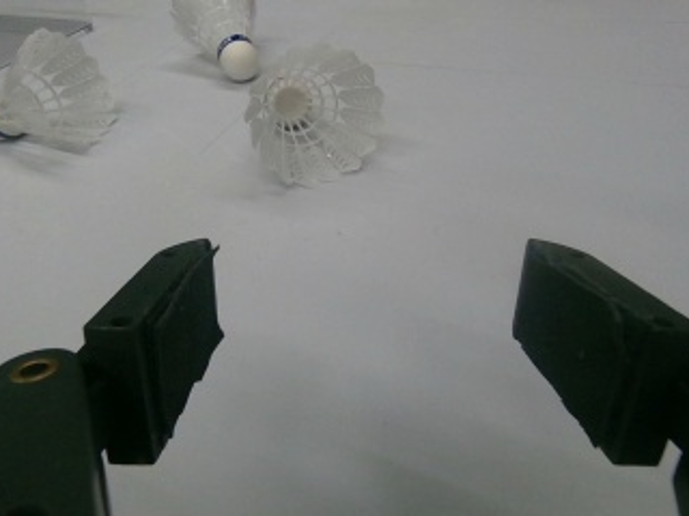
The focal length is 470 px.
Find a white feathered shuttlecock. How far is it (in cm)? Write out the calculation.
Location: (315, 119)
Opposite edges: (252, 131), (382, 95)
Span in the image = sqrt((382 - 252)**2 + (131 - 95)**2) = 135 px
Physical span ~ 6.4 cm
Distance from the camera = focal length * physical span / span in the image = 470 * 6.4 / 135 = 22.3 cm
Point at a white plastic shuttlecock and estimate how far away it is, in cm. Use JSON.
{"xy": [214, 22], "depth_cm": 31.4}
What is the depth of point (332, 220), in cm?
20.4
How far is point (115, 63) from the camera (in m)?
0.370
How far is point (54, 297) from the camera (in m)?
0.185
